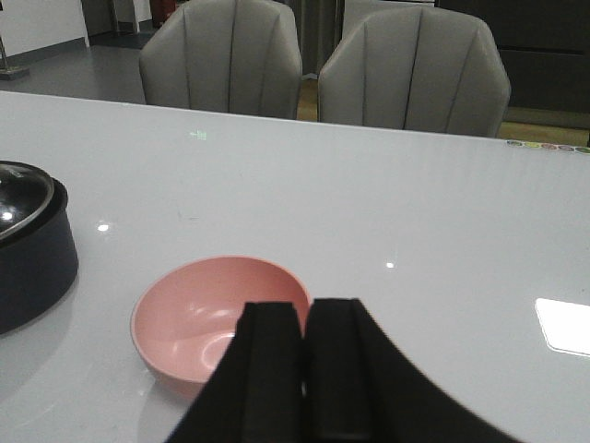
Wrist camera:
### Is point (406, 133) or point (417, 283) the nearer one? Tell me briefly.
It looks like point (417, 283) is nearer.

### Is point (391, 178) or point (38, 195) the nearer one? Tell me briefly.
It looks like point (38, 195) is nearer.

### Is point (241, 213) or point (277, 387) the nearer one? Tell me briefly.
It looks like point (277, 387) is nearer.

### How far is point (223, 252) from me, looking through this camera? Tell me briefly.
Maybe 50.8 cm.

### If you measured straight from point (223, 252) to point (38, 195) with a ruler, what would you get? Tell me briefly.
approx 18.9 cm

